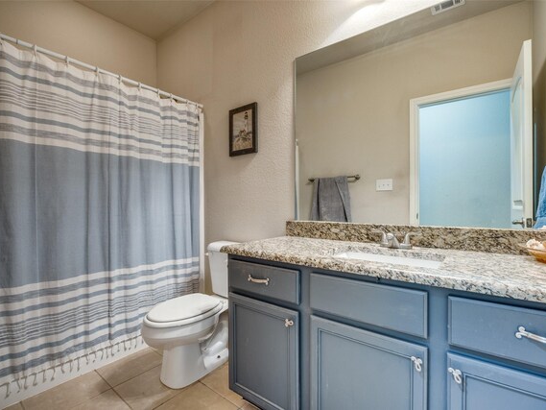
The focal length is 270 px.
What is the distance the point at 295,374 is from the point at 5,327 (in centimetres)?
149

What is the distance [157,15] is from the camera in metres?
2.40

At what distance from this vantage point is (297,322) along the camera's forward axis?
3.66 feet

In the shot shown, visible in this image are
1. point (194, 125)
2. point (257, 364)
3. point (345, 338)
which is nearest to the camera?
point (345, 338)

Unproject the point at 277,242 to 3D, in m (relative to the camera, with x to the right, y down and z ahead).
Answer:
(0.03, 0.20, 1.49)

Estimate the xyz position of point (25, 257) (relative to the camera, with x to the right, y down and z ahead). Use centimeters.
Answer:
(-129, 28, 148)

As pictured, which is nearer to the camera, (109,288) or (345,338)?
(345,338)

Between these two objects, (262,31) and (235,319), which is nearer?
(235,319)

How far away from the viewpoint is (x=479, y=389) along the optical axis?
738mm

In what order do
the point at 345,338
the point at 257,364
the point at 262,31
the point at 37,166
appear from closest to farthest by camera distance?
the point at 345,338 < the point at 257,364 < the point at 37,166 < the point at 262,31

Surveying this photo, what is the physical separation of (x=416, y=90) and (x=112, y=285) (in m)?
2.10

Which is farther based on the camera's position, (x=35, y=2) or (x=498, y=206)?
(x=35, y=2)

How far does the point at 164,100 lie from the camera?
81.9 inches

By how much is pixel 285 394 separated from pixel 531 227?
4.04ft

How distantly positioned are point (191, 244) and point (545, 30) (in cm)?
232

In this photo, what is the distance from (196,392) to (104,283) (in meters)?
0.87

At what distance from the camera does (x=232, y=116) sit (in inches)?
82.0

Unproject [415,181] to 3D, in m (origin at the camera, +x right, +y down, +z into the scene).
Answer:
(0.72, -0.11, 1.34)

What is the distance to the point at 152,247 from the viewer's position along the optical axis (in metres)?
1.98

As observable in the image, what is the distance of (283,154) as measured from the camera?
181 centimetres

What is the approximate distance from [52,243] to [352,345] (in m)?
1.66

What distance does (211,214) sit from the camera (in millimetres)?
2294

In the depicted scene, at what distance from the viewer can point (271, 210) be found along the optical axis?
1886 millimetres
